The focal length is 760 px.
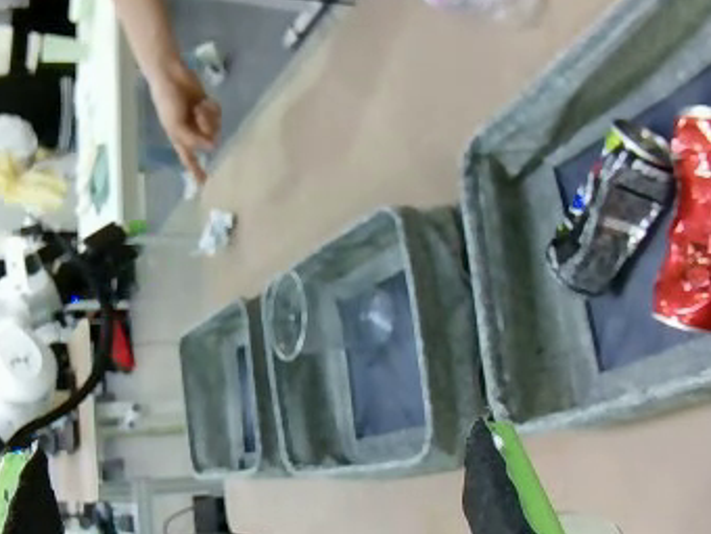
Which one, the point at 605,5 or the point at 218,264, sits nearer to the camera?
the point at 605,5

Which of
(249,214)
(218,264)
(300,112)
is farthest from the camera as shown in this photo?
(218,264)

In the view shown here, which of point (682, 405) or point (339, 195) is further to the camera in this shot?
point (339, 195)

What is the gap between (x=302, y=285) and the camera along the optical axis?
0.85m

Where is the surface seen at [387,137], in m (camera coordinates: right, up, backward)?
(0.036, 0.135, -0.798)

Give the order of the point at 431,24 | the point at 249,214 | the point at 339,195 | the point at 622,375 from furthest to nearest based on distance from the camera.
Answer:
the point at 249,214, the point at 339,195, the point at 431,24, the point at 622,375

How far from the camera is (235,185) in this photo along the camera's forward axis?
3.890ft

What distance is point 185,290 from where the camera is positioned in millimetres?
3982

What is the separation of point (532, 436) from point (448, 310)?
124mm

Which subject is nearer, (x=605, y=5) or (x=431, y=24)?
(x=605, y=5)

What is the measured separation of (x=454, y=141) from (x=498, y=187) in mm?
127

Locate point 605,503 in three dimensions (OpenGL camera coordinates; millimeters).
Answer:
(187, -171, -528)

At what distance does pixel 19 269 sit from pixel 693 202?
872mm

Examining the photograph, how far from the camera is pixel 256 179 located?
1104 mm

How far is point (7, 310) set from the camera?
0.97 meters

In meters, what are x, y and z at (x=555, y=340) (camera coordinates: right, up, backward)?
(0.151, -0.055, -0.565)

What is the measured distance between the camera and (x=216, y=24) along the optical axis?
3909 millimetres

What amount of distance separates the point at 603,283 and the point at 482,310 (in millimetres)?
90

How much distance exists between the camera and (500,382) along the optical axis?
528 millimetres

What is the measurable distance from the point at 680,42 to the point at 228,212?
860 mm

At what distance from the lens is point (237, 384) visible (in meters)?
1.14

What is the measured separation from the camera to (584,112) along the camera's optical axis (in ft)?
1.69

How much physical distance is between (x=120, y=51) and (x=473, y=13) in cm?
177.0
